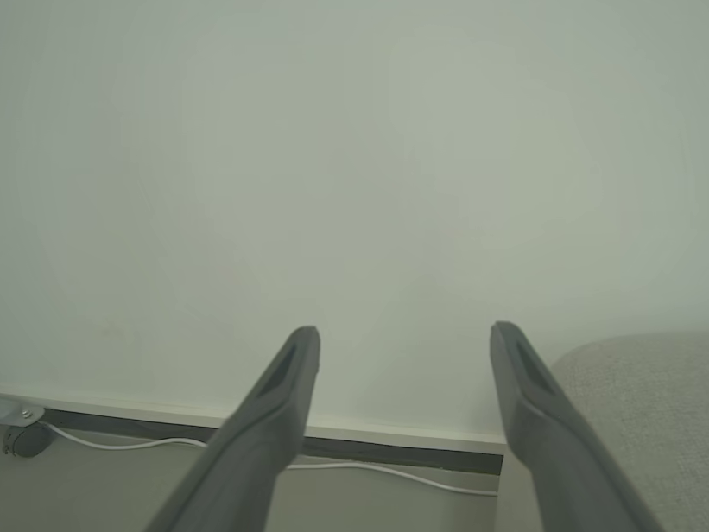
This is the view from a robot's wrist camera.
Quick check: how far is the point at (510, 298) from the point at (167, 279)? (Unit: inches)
17.8
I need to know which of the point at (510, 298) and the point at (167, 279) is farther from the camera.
point at (167, 279)
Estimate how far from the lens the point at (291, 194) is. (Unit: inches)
19.7
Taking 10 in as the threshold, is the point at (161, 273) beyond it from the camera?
yes
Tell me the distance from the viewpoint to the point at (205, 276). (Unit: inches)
23.1
